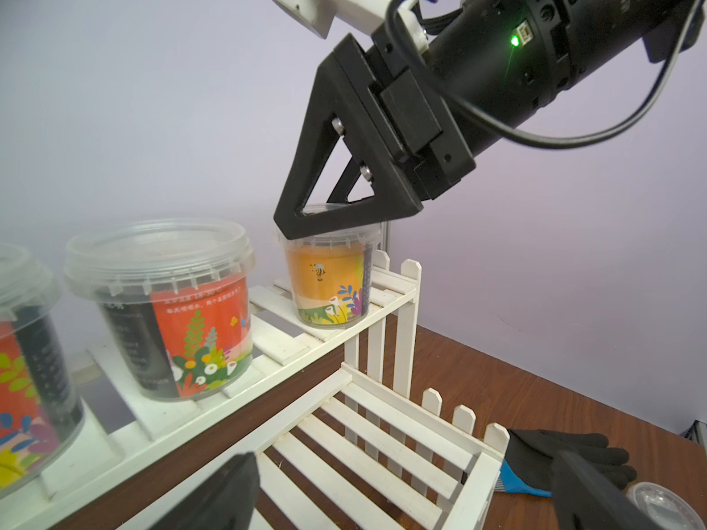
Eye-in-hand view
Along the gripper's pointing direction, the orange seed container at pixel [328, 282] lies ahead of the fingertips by 0.105 m.
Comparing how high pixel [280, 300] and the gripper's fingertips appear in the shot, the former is higher.
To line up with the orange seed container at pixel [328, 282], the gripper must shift left.
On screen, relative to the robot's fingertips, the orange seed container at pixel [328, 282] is higher.
